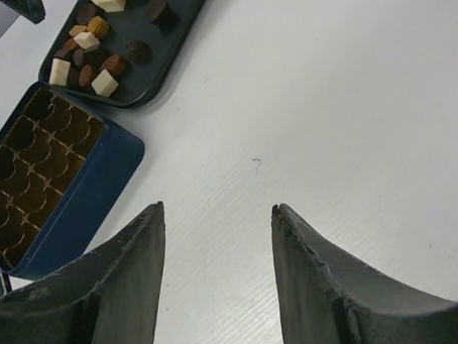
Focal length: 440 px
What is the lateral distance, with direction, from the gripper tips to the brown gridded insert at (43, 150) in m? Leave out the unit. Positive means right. -0.207
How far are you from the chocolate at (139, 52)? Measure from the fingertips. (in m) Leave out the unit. 0.423
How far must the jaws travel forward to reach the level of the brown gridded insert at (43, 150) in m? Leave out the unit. 0.252
